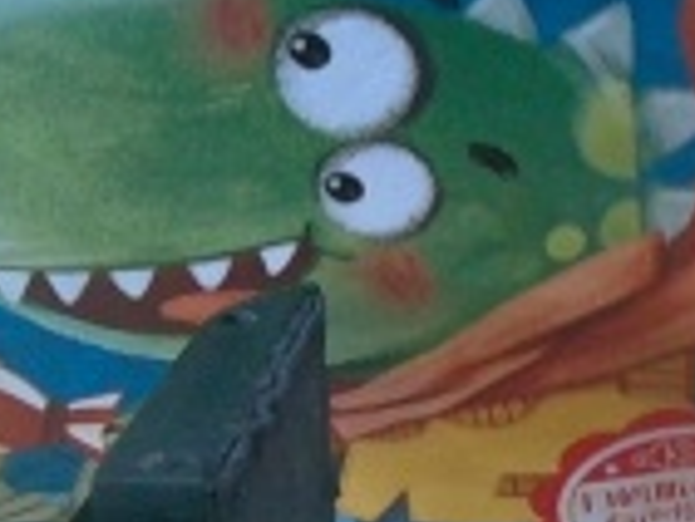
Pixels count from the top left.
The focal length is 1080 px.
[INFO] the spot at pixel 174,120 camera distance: 5 in
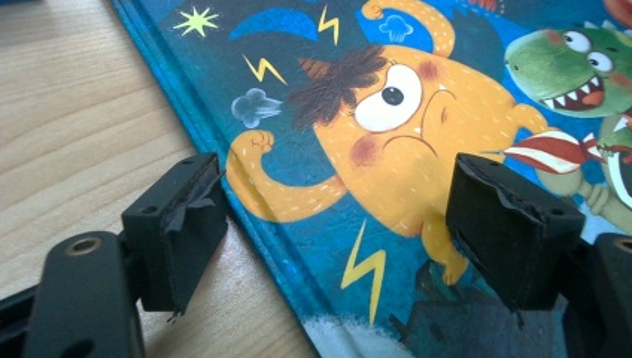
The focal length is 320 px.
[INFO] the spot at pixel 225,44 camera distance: 6 in
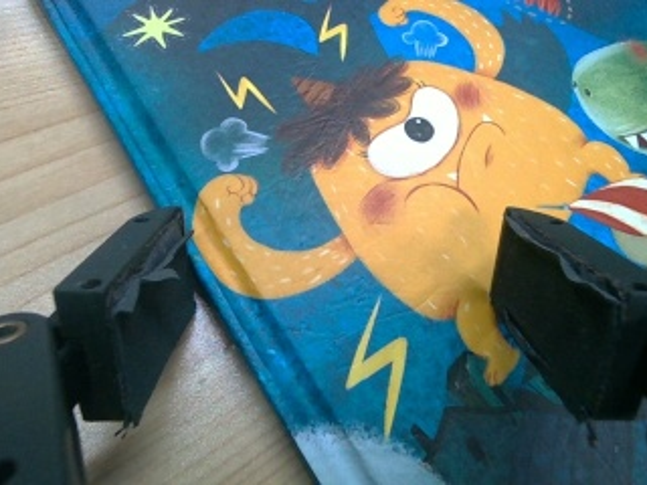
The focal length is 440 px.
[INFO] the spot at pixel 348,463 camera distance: 4 in
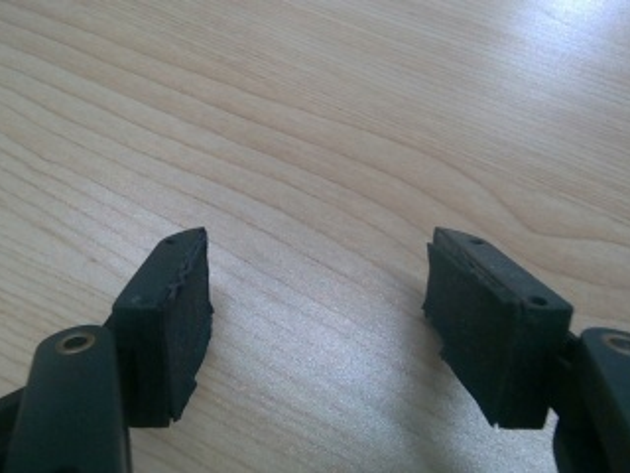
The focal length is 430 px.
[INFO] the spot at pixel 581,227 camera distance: 5 in
